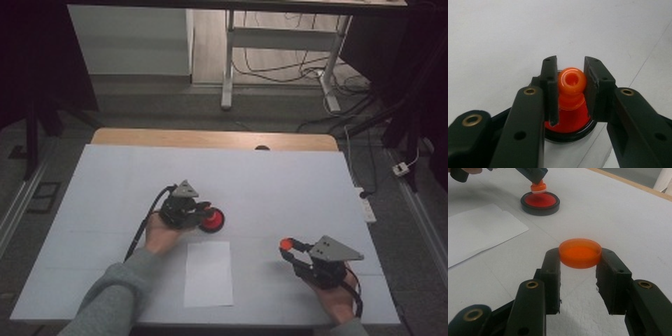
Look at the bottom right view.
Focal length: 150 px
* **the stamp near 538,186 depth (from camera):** 24.7 cm
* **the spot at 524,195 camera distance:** 27.6 cm
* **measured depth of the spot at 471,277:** 16.4 cm
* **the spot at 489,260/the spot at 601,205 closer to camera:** The spot at 489,260
